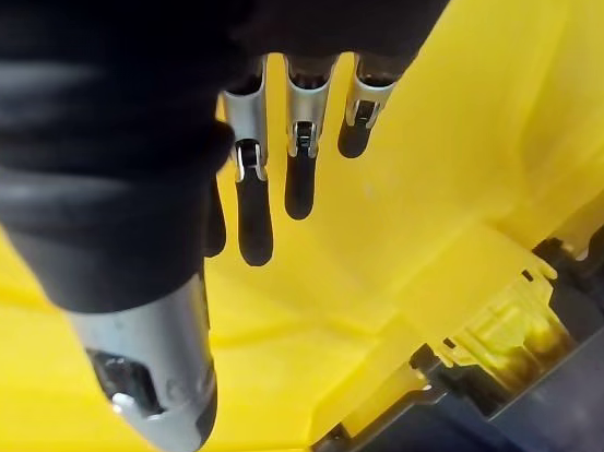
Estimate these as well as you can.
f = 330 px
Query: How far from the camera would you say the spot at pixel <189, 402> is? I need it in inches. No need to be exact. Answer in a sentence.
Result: The spot at pixel <189, 402> lies at roughly 3 in from the camera.
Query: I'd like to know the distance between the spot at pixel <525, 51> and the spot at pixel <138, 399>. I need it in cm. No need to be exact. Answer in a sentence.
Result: The real-world distance between the spot at pixel <525, 51> and the spot at pixel <138, 399> is approximately 25 cm.
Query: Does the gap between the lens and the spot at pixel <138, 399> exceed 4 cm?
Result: Yep
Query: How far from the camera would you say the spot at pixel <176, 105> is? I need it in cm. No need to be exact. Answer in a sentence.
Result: Relative to the camera, the spot at pixel <176, 105> sits at a depth of 4 cm.
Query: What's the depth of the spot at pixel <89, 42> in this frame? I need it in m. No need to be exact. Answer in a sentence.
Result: The spot at pixel <89, 42> sits 0.03 m from the camera.
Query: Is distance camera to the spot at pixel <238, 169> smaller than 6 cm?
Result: Nope
